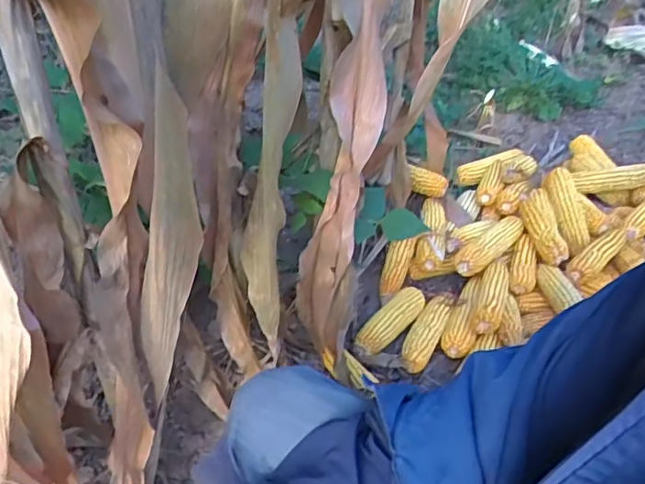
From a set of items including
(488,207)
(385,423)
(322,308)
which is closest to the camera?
(385,423)

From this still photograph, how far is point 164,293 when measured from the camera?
64.1 cm

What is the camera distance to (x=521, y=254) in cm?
128.1

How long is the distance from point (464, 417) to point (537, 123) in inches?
63.84

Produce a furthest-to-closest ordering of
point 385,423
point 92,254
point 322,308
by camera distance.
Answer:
point 322,308, point 92,254, point 385,423

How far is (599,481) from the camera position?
9.97 inches

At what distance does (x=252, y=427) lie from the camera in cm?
49.6

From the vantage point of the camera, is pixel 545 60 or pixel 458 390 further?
pixel 545 60

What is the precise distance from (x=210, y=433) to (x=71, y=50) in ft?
2.38

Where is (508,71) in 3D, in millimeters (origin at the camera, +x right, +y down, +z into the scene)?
(599, -554, 1937)

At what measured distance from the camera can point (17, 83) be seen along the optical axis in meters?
0.46

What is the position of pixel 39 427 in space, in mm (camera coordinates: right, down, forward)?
(-309, 203, 628)

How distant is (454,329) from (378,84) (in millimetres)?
526

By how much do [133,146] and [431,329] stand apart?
79.5 cm

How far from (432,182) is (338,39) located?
0.66 metres

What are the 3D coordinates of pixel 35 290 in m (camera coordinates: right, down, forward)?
(-0.281, 0.047, 0.562)

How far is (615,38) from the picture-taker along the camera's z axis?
7.398ft

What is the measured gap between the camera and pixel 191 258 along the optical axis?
608 millimetres

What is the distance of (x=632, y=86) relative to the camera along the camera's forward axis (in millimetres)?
2060

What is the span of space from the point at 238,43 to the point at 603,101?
1.71 m

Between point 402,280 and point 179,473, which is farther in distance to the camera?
point 402,280

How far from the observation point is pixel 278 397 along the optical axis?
49.9cm

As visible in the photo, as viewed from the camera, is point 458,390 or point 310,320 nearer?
point 458,390
